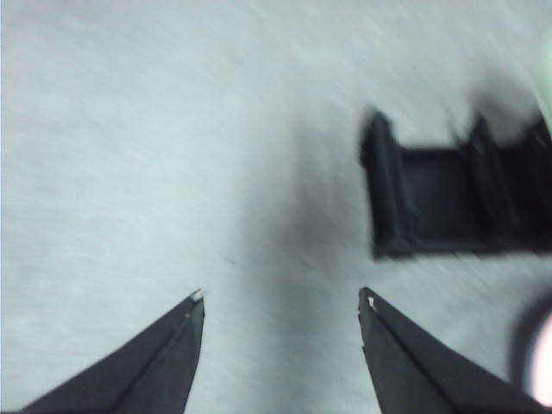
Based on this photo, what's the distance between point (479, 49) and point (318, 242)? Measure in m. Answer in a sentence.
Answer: Point (318, 242) lies at a distance from point (479, 49) of about 0.329 m.
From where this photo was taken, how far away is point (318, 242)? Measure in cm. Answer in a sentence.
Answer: Point (318, 242) is at a depth of 38.7 cm.
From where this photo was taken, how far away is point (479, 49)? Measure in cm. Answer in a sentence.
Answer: Along the camera's viewing axis, point (479, 49) is 49.0 cm out.
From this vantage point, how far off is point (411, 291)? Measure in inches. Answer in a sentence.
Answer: Point (411, 291) sits 14.4 in from the camera.
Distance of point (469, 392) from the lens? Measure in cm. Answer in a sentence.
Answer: The camera sees point (469, 392) at a depth of 7.0 cm.
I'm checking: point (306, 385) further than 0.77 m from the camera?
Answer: No.
